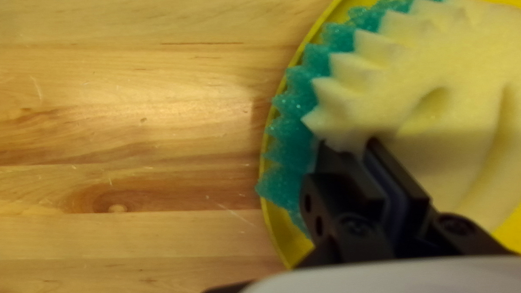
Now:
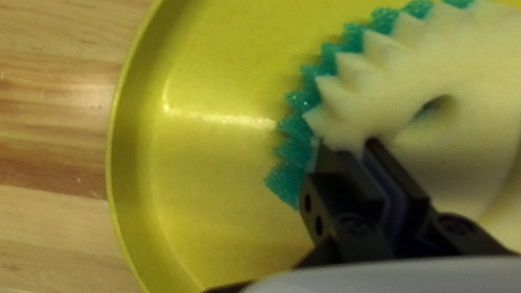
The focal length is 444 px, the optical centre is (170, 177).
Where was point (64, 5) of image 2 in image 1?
[193, 60]
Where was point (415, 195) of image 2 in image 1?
on the gripper
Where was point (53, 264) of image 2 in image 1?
[185, 271]
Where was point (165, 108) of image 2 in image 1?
hidden
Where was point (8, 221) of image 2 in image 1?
[145, 242]
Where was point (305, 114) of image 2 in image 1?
moved
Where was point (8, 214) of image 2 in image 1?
[145, 235]
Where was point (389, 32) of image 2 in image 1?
moved
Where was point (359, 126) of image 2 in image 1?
moved
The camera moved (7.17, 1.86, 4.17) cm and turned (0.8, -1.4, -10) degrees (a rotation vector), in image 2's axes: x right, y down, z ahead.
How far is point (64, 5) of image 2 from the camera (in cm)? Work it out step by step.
Match in image 1: (193, 60)
Lens distortion: small
With the camera's turn undone = (193, 60) rotated by (-0.8, 1.4, 10) degrees = (223, 73)
Parallax in x = 223 - 64 = 159 px
Pixels from centre = 223 - 170 = 53 px
Depth = (focal length × move right - pixels from centre × move ahead) / parallax = (444 × 7.17 - 53 × 4.17) / 159 = (3183.48 - 221.01) / 159 = 2962.47 / 159 = 18.6 cm
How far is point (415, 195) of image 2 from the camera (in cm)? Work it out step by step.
Match in image 1: it moves with the camera, so can't triangulate
Depth ≈ 11.7 cm
